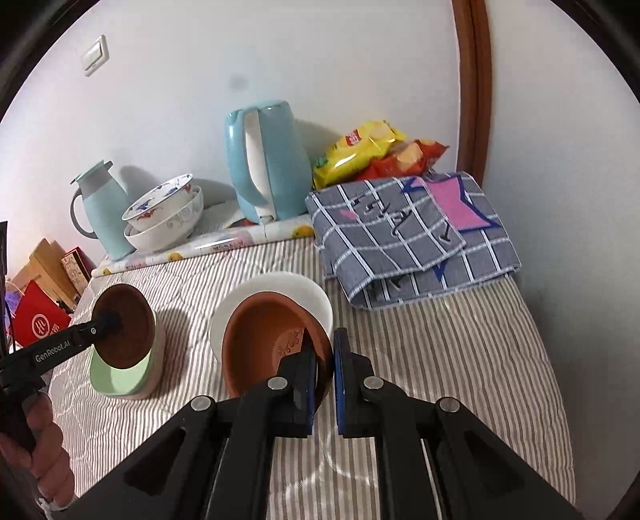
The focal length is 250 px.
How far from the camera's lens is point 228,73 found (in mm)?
332

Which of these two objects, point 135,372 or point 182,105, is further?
point 182,105

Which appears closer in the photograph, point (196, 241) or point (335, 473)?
point (335, 473)

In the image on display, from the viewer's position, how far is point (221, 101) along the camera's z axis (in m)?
0.374

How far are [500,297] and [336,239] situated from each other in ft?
0.748

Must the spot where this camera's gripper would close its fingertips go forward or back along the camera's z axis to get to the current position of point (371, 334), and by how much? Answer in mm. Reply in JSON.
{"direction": "forward", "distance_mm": 133}

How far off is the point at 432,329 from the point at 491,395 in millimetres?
104

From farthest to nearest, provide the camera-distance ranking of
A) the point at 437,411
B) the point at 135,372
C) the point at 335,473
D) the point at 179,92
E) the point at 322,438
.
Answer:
the point at 179,92
the point at 135,372
the point at 322,438
the point at 335,473
the point at 437,411

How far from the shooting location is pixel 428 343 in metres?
0.243

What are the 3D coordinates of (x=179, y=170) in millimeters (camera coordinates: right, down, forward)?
(-344, -241, 466)

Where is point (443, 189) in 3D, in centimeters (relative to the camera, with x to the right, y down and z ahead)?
(17.1, -12.1, 31.4)

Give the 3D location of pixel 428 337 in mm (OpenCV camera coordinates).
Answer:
(113, 71, 248)

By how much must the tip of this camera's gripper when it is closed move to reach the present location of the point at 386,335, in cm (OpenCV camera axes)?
(6.5, 3.2, 12.9)

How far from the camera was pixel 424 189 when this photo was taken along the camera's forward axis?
0.309 meters

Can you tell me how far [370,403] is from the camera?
7.1 cm

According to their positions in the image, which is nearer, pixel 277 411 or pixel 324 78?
pixel 277 411

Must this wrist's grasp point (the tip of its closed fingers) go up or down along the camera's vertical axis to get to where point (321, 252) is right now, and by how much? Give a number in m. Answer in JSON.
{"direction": "up", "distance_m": 0.063}

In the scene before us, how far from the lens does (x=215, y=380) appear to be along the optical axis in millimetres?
245

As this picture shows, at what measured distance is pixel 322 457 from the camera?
180mm

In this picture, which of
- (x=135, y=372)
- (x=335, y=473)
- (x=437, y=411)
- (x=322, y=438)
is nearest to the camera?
(x=437, y=411)

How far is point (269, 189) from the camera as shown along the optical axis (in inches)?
14.33

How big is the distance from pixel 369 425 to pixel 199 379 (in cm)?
25.9

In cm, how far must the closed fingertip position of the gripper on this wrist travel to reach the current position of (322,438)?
13.5

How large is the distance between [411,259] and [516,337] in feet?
0.556

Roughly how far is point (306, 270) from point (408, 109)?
40.0cm

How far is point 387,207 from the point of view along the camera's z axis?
320 mm

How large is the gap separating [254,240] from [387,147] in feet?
0.874
